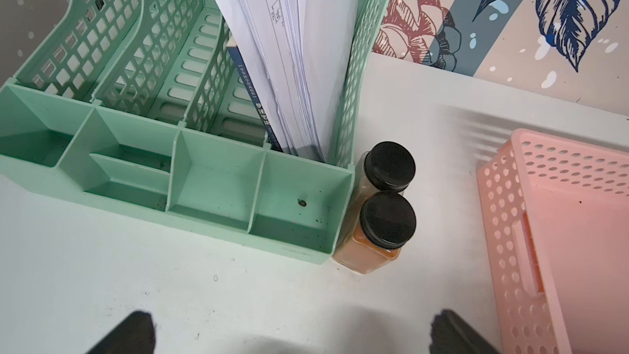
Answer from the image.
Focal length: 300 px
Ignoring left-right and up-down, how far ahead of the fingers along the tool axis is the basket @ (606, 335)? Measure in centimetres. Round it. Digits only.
14
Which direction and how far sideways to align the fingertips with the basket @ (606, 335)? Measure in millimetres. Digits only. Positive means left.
-332
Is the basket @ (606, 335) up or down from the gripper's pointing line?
down
